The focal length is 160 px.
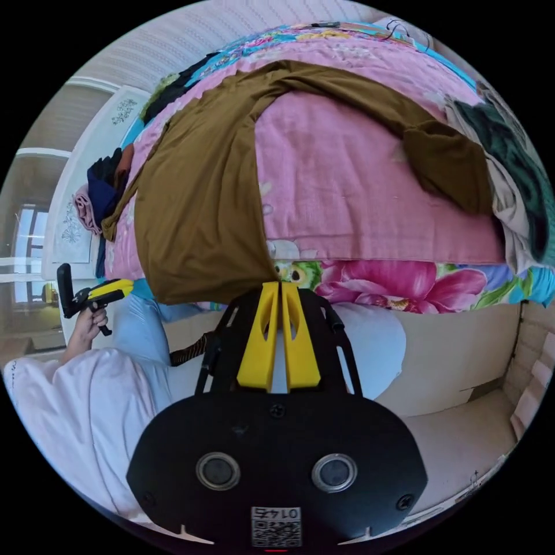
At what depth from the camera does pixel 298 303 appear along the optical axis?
9.6 cm

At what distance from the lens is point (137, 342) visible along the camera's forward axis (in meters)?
0.303

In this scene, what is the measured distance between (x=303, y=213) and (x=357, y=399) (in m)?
0.151

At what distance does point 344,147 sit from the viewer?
0.392ft

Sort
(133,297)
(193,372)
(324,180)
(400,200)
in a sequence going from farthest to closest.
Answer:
(133,297), (193,372), (324,180), (400,200)

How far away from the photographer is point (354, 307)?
169 mm

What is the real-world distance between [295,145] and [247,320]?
0.189 metres

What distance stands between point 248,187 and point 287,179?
4.5 centimetres

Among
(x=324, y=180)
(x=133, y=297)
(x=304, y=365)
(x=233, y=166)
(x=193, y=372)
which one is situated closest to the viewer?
(x=304, y=365)

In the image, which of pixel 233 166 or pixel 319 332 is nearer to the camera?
pixel 319 332

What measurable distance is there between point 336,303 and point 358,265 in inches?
2.46

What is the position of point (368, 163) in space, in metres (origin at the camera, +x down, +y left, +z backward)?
(-0.113, -0.088, -0.113)

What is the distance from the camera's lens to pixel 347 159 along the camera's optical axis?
0.396 ft

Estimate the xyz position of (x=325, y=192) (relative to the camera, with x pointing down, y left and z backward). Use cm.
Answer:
(-8.6, -4.8, -13.6)

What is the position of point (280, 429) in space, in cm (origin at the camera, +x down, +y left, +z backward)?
(4.6, -0.2, -3.8)

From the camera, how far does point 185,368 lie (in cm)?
23.8

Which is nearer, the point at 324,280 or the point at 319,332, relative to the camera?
the point at 319,332

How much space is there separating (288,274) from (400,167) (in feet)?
0.533

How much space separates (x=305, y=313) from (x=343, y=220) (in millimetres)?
97

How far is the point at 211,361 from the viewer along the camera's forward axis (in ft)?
0.217

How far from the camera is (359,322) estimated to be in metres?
0.150

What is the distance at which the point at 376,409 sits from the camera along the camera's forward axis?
0.041m

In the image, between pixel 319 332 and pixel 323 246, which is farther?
pixel 323 246
